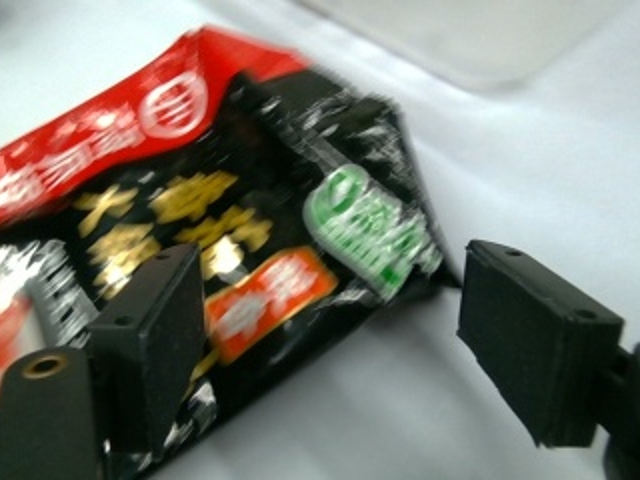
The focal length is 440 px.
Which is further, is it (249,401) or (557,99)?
(557,99)

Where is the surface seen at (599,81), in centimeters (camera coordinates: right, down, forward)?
(10.1, -5.8, 16.3)

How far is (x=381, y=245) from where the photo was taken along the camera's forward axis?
4.70 inches

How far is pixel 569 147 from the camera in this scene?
150mm

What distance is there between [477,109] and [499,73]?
1.9cm

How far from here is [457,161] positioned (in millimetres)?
155

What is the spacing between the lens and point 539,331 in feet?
0.238

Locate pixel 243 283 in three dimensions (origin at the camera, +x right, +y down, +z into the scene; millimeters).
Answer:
(-22, 12, 121)

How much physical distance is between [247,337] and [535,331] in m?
0.064

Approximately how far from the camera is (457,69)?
0.577 feet

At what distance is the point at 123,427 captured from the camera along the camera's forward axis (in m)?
0.065

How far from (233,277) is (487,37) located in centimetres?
14.8

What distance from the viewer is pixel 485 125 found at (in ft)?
0.530

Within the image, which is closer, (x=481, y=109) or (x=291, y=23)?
(x=481, y=109)

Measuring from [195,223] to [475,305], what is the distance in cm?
8.0

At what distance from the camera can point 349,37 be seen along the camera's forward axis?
205mm

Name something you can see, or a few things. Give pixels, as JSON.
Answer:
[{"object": "packet", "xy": [173, 219]}]

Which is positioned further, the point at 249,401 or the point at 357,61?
the point at 357,61
